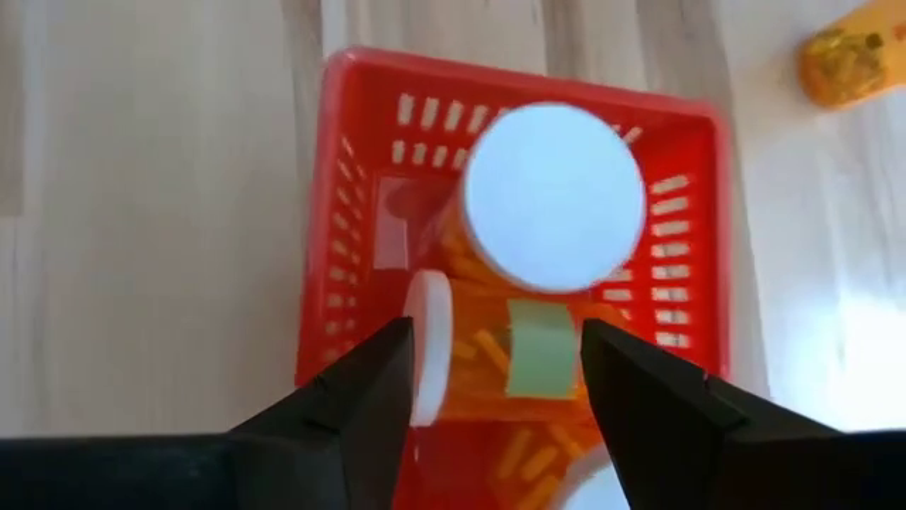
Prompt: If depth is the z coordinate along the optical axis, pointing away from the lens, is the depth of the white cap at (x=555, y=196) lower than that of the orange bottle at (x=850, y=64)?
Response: yes

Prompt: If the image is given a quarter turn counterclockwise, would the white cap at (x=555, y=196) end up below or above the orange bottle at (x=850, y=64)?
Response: below

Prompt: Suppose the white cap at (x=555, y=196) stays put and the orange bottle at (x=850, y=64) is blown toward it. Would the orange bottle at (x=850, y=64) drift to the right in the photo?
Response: no

